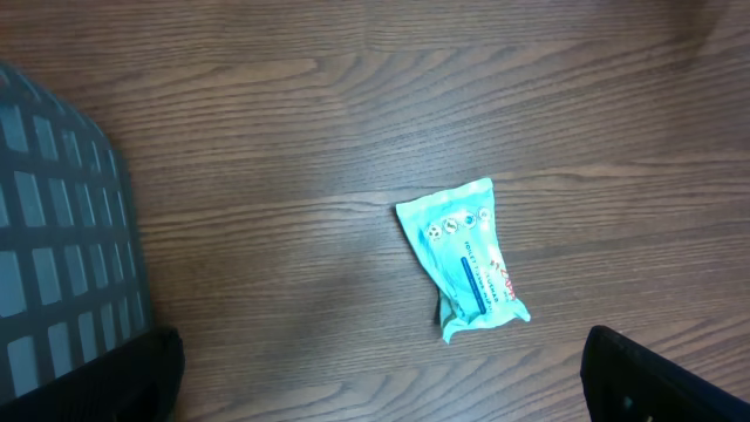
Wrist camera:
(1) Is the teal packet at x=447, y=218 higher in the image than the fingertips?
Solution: Yes.
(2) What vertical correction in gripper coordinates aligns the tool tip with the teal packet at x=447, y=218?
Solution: You'd move 76 mm down.
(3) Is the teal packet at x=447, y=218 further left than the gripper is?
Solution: no
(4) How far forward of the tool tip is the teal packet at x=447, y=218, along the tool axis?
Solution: 220 mm from the fingertips.
